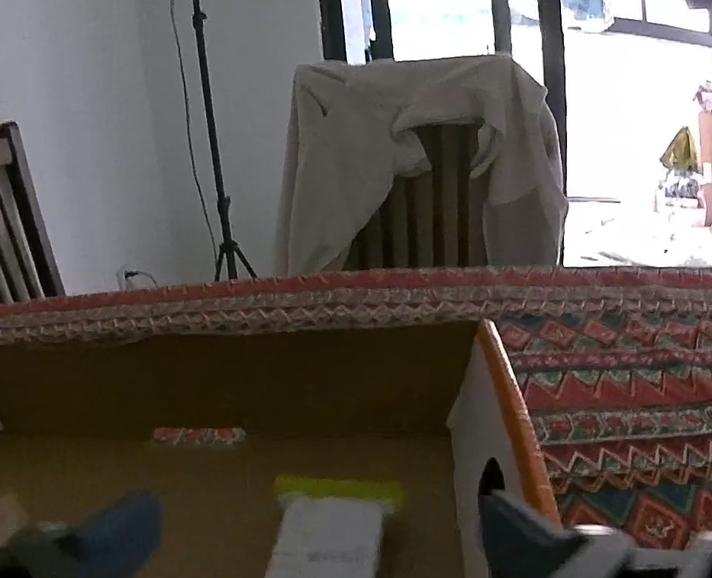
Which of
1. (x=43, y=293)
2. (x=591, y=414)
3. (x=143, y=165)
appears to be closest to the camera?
(x=591, y=414)

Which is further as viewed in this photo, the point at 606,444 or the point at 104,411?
the point at 104,411

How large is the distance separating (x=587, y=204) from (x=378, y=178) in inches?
105.01

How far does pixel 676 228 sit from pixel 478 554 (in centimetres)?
371.5

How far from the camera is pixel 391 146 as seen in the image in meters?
1.04

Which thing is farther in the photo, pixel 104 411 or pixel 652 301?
pixel 652 301

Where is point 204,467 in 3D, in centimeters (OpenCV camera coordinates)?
(-8.4, 9.7, 29.4)

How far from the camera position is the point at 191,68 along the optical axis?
1664 mm

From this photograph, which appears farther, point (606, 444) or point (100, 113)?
point (100, 113)

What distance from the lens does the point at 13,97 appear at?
102.1cm

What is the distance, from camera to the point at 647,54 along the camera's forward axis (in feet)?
9.99

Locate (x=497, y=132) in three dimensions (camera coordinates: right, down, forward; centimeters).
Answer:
(25.8, -28.9, 98.7)

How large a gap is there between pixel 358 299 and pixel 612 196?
335.5 centimetres

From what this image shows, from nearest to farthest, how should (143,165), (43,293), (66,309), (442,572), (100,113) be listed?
1. (442,572)
2. (66,309)
3. (43,293)
4. (100,113)
5. (143,165)

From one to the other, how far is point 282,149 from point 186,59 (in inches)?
17.13

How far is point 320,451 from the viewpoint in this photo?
30.0cm

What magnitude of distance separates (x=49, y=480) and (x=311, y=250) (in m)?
0.84

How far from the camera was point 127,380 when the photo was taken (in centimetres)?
30.8

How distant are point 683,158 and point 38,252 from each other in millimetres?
3691

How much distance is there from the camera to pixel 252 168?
1.78 m

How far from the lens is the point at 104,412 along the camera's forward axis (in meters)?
0.32

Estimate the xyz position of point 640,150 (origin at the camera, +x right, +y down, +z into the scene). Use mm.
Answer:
(1823, -935, 3256)

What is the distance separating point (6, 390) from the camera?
0.32 m
